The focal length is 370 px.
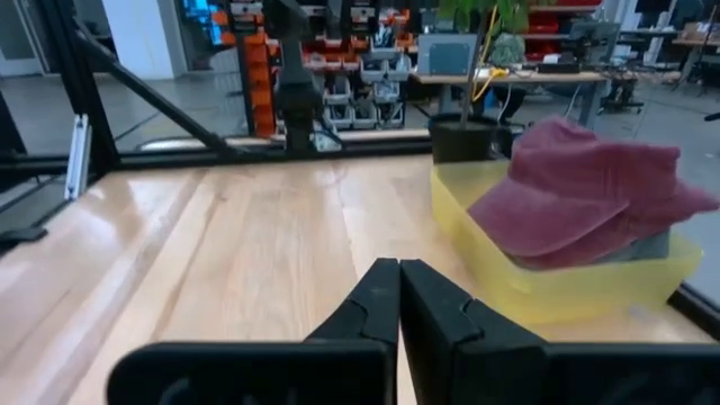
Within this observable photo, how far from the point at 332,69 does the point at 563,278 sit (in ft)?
7.140

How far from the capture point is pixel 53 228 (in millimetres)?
500

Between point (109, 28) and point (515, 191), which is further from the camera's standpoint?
point (109, 28)

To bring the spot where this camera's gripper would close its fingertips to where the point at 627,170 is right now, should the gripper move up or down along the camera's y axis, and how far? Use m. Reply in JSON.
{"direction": "up", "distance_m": 0.050}

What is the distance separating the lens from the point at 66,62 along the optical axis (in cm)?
59.1

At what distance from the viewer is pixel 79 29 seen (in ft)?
1.923

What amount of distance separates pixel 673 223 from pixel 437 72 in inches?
85.06

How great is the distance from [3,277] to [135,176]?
299 mm

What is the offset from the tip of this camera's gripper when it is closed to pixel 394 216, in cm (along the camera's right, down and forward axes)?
(3.5, -0.3, 41.5)

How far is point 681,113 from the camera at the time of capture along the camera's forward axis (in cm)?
410.5

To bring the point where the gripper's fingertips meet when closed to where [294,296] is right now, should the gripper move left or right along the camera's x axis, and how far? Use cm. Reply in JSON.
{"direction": "left", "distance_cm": 8.1}

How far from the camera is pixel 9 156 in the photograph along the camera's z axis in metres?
0.701

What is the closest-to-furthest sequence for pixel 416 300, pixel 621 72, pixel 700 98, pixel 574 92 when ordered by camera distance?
pixel 416 300
pixel 621 72
pixel 574 92
pixel 700 98

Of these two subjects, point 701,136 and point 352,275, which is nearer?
point 352,275

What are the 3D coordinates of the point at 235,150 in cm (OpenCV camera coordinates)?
(-24.8, -10.8, 71.1)

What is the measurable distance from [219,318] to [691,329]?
0.438 metres

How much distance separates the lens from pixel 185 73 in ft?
16.688

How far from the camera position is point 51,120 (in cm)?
321.1

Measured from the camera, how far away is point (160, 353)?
0.114 feet

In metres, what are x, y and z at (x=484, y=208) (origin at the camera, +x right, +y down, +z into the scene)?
(0.135, 0.003, 0.405)

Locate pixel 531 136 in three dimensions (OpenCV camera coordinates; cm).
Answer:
(19.5, -8.0, 41.9)

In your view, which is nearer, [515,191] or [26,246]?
[515,191]

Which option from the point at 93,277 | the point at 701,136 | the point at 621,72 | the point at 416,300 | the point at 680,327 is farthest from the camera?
the point at 701,136

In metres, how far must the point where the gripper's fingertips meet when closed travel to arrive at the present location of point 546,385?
0.073

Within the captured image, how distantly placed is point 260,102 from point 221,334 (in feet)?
8.231

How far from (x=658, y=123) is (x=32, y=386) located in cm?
494.8

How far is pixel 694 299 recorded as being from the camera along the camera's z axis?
0.341 metres
